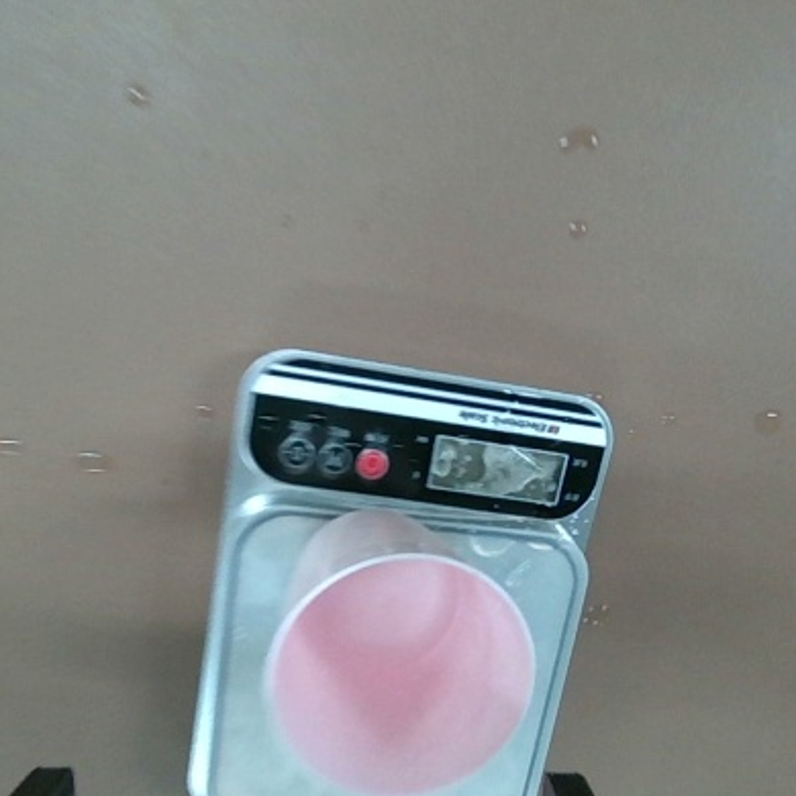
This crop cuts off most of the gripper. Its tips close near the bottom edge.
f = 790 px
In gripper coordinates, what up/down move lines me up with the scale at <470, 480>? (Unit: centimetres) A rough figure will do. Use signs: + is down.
-5
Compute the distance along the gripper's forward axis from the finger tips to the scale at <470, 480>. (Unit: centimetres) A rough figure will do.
15
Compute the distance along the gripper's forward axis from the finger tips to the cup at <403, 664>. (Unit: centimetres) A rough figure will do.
15
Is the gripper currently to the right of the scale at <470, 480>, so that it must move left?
nope
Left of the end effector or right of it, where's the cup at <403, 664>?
right
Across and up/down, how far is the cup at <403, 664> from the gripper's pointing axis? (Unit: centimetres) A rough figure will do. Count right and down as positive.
[3, 2]
